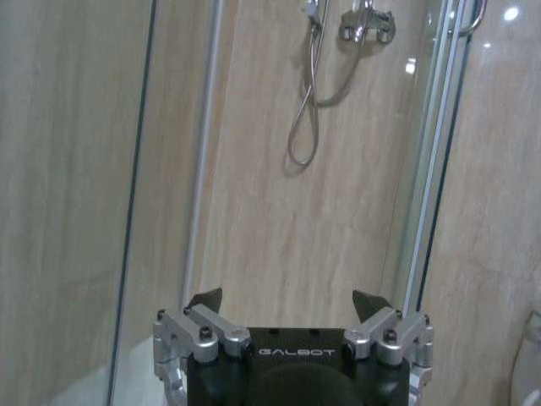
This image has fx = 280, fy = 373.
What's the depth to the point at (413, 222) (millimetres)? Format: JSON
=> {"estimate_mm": 649}
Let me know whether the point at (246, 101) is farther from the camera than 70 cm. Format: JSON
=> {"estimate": true}
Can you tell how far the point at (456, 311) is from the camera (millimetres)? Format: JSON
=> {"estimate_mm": 990}
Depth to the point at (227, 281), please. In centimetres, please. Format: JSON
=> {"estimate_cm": 124.3}
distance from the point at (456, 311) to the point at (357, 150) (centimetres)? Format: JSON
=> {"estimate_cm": 56.8}
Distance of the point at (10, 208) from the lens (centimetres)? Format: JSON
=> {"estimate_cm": 57.1}
